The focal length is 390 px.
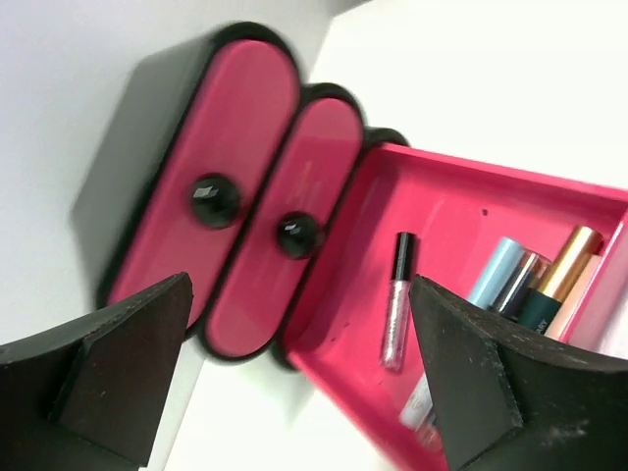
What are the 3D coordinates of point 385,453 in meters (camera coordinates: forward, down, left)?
(0.210, 0.120, -0.037)

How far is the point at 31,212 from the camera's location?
1.082 ft

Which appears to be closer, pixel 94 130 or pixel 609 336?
pixel 609 336

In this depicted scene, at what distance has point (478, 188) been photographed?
0.24 metres

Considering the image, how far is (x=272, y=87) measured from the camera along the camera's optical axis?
0.22 meters

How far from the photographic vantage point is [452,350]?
10.4 centimetres

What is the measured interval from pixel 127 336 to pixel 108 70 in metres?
0.34

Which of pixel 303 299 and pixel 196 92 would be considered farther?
pixel 303 299

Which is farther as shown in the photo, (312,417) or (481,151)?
(312,417)

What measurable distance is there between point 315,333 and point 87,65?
30.8 centimetres

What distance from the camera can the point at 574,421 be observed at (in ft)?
0.18

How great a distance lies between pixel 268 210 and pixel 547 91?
0.642 feet

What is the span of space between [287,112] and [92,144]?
0.750 feet

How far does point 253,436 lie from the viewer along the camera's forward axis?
0.35 m

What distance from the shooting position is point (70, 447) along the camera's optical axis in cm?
7.8

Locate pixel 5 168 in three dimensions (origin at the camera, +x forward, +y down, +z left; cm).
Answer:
(31.5, -5.6, 25.8)

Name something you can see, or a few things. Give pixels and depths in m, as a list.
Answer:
- open drawer [442, 211]: 0.264 m

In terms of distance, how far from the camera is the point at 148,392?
0.11 m
